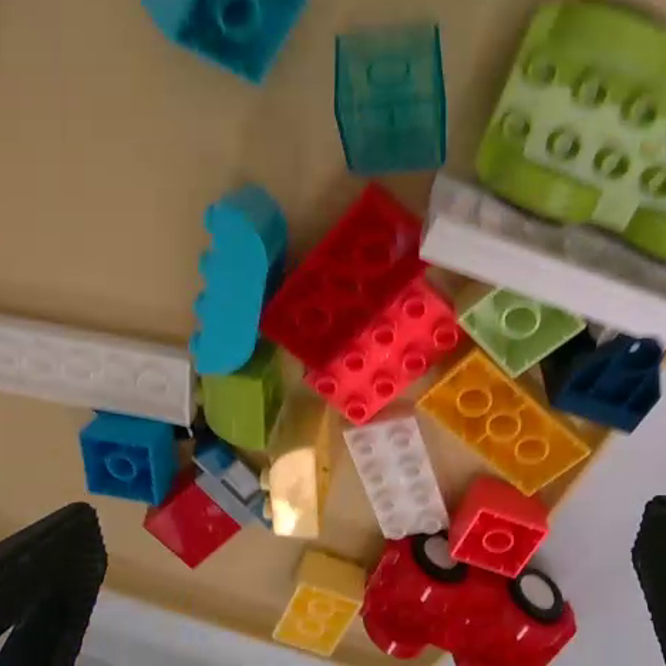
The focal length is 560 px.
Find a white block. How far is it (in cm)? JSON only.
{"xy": [20, 356], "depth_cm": 23.3}
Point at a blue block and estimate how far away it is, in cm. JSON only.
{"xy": [390, 90], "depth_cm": 16.7}
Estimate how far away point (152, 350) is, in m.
0.227
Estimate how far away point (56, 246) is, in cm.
22.0
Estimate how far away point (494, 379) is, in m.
0.204
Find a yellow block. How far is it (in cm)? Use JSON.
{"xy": [326, 601], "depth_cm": 26.8}
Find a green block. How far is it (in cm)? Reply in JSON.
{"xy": [652, 140], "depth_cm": 16.2}
